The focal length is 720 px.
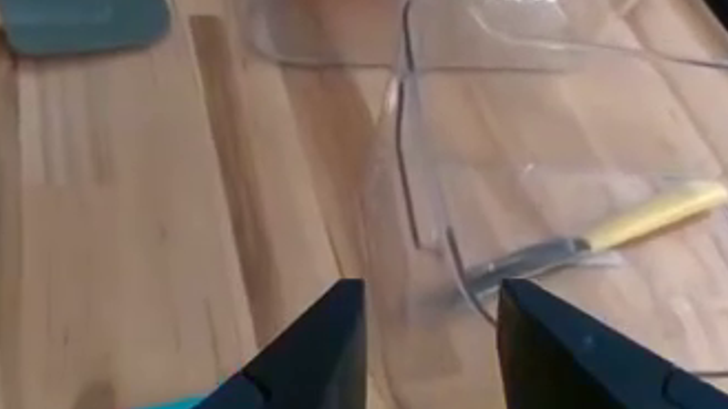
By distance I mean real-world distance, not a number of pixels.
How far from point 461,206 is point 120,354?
181 millimetres

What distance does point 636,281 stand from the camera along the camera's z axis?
1.228 feet

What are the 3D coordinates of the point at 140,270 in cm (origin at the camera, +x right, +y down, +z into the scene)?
(-9.5, 2.8, 30.7)

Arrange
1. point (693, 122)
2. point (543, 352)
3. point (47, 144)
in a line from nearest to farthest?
point (543, 352), point (47, 144), point (693, 122)

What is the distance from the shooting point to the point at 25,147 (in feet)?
1.073

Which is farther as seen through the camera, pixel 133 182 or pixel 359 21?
pixel 359 21

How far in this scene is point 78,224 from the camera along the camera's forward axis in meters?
0.312

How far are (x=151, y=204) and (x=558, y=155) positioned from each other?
0.228m

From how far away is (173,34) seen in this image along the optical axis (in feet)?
1.284

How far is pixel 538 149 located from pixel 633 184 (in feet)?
0.197

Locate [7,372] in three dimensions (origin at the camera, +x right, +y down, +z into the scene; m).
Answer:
(-0.132, 0.062, 0.270)

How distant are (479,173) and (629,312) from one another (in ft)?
0.344

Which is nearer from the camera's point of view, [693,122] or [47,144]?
[47,144]

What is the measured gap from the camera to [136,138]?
346mm

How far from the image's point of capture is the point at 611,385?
0.071m

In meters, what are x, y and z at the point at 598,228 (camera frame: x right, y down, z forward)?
(0.127, 0.013, 0.388)

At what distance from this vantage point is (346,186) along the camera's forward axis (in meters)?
0.362

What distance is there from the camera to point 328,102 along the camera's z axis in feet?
1.286

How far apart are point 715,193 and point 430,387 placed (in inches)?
8.76

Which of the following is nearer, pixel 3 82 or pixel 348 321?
pixel 348 321

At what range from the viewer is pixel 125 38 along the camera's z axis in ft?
1.230

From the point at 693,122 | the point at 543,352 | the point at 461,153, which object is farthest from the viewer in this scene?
the point at 693,122

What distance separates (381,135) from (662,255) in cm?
16.6
